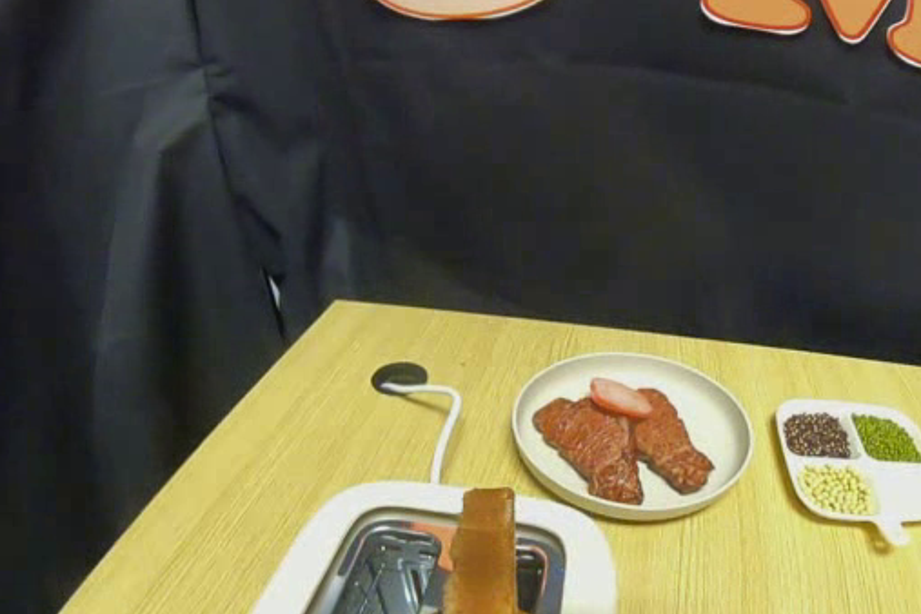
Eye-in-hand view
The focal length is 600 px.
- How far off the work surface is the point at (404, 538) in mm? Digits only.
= 155
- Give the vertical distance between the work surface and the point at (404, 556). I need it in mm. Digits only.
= 153
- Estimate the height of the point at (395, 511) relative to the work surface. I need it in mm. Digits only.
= 159
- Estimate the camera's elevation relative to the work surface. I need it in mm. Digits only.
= 347
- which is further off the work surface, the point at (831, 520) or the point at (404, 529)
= point at (404, 529)
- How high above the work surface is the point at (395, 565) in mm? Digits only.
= 151
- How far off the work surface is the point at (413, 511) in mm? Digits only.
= 160
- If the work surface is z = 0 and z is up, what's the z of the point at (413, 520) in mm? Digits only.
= 157
